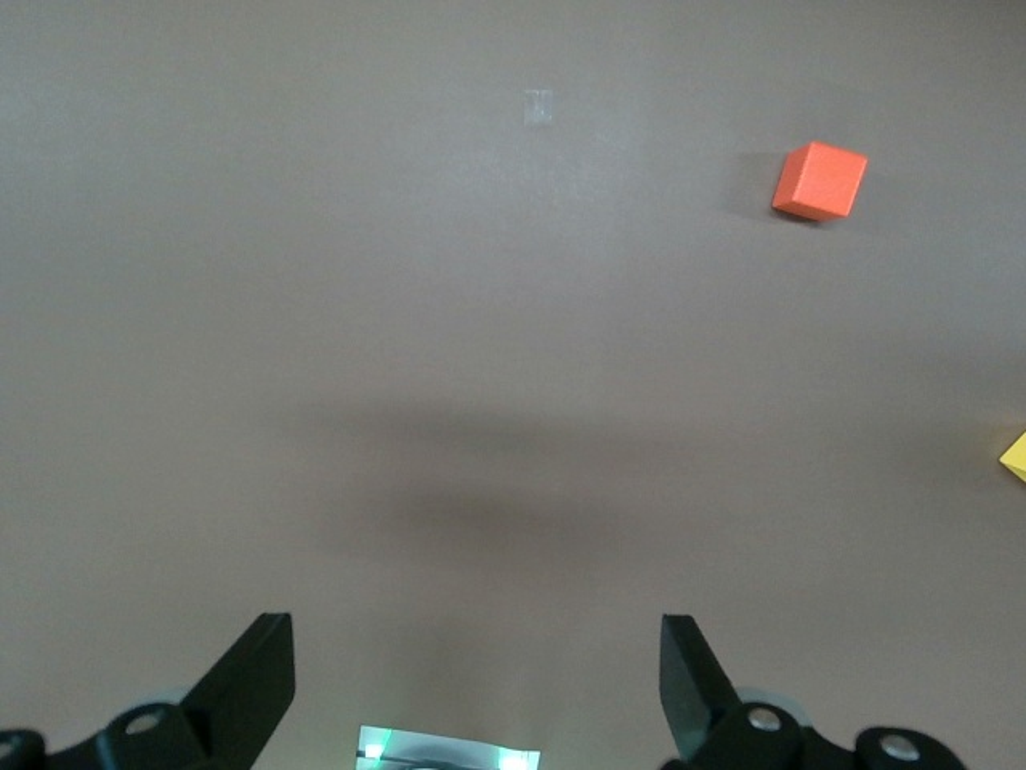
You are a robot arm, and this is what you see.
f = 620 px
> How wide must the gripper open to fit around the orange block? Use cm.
6.2
